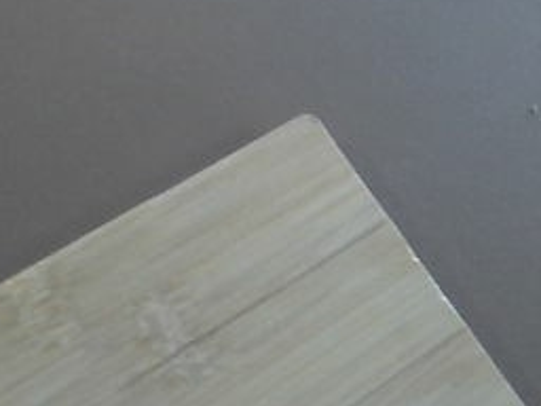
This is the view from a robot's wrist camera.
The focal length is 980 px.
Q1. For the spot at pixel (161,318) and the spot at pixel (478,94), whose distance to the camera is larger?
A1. The spot at pixel (478,94)

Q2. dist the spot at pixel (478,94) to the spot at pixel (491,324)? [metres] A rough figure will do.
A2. 0.06 meters

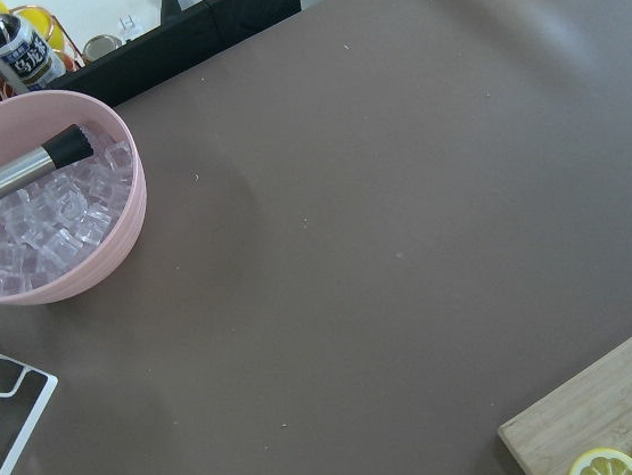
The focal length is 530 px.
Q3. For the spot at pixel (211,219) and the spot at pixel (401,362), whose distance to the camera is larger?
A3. The spot at pixel (211,219)

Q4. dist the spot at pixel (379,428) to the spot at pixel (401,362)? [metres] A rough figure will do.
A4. 0.06 meters

